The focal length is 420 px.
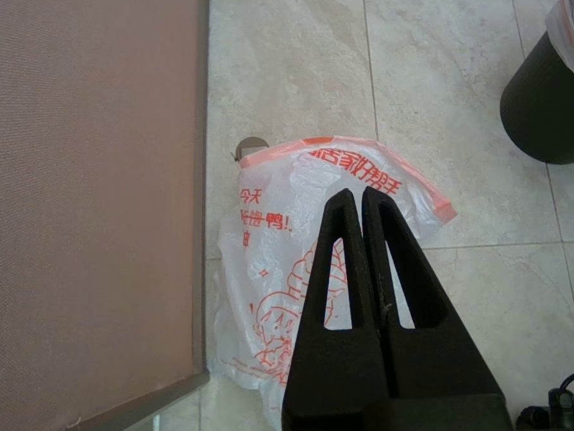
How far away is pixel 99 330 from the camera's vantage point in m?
0.378

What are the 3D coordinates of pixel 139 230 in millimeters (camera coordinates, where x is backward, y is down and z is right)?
(-461, 16, -157)

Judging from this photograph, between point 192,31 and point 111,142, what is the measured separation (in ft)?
1.148

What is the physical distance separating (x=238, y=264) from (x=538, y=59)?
1.755 ft

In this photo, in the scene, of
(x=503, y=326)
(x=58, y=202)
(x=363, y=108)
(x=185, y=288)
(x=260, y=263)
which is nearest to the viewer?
(x=58, y=202)

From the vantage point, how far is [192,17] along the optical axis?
69.3cm

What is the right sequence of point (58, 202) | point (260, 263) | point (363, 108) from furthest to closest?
1. point (363, 108)
2. point (260, 263)
3. point (58, 202)

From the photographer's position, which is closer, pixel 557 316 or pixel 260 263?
pixel 260 263

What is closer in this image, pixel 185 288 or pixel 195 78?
pixel 185 288

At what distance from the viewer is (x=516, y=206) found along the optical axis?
2.292 feet

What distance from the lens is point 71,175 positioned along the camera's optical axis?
35.5cm

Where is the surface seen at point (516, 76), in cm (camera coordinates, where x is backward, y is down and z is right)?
(-68.8, -23.9, 39.5)

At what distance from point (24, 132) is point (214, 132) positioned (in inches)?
17.22

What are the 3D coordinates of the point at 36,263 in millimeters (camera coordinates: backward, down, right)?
(-310, 34, -176)

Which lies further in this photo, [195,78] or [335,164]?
[195,78]

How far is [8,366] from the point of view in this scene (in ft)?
0.916

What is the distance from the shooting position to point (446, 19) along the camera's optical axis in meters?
0.809

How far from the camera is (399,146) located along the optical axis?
2.405 ft

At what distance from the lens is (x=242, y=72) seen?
77.1 centimetres

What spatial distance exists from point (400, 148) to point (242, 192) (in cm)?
33.6

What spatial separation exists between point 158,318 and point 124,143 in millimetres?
196

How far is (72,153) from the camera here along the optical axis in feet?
1.173

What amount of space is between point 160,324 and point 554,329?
60.3 cm
